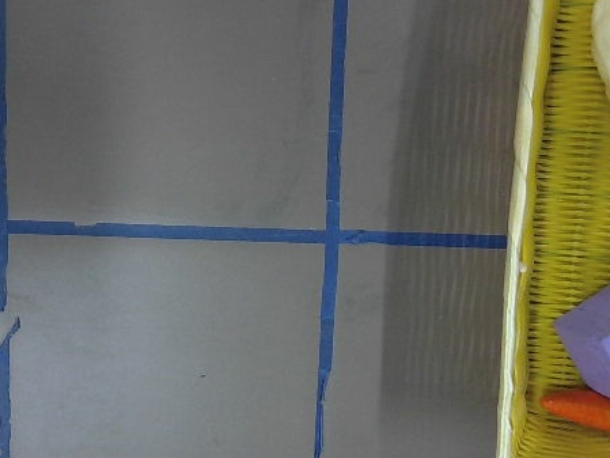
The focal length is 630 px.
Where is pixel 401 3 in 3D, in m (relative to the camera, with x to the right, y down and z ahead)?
(0.067, -0.157, 0.452)

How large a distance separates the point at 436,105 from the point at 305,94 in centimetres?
9.4

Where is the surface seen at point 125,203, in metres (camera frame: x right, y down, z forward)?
(-0.131, -0.019, 0.458)

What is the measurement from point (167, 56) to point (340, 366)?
0.26 m

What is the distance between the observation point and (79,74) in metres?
0.45

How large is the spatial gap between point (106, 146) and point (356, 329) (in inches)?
8.94

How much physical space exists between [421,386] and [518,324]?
4.17 inches

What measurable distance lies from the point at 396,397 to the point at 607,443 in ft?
0.51

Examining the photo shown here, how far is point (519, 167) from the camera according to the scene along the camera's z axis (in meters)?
0.40

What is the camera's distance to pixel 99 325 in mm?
465

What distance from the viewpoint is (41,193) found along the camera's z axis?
0.46 m

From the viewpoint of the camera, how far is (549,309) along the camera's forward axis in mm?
461

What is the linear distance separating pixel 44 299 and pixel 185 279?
0.11 metres

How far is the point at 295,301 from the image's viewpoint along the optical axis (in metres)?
0.47

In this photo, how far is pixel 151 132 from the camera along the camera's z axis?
0.45 meters

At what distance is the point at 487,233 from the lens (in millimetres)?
468

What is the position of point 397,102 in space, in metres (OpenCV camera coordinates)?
(0.066, -0.090, 0.458)

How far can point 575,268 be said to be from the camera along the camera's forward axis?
18.15 inches
